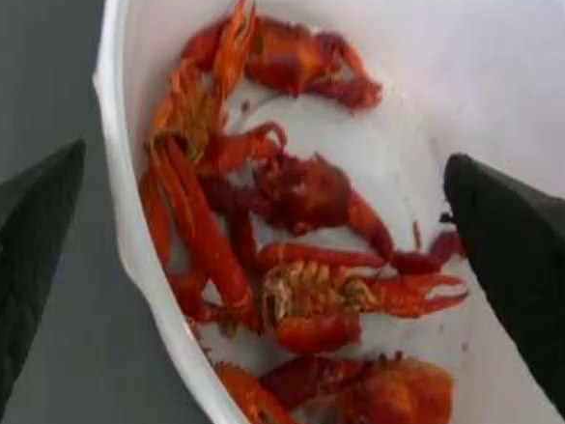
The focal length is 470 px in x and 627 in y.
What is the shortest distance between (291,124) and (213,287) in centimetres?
8.5

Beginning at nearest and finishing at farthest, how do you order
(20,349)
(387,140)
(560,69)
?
1. (20,349)
2. (560,69)
3. (387,140)

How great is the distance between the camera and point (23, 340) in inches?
3.72

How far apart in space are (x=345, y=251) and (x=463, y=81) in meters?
0.10

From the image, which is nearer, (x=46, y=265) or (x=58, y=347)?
(x=46, y=265)

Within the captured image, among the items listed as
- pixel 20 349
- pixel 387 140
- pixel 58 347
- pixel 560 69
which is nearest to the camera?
pixel 20 349

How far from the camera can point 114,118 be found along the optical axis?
12.8 centimetres

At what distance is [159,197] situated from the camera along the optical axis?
0.661 ft

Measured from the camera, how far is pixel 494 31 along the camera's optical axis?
0.24 meters

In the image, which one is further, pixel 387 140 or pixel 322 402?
pixel 387 140

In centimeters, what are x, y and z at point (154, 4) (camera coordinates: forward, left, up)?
(18.6, 5.3, 6.5)

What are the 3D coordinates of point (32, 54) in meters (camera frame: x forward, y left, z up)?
(0.224, 0.129, 0.061)

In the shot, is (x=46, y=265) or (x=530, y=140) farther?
(x=530, y=140)

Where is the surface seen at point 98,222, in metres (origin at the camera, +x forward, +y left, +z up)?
(0.214, 0.088, -0.004)

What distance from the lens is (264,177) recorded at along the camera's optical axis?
216 mm

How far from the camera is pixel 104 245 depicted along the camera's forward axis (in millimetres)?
213

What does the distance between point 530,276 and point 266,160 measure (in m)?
0.14

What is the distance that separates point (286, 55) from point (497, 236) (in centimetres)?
15.6

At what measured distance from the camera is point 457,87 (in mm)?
257

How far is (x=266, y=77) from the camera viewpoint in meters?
0.24

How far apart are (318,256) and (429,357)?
80mm

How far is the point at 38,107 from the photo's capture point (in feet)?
0.71
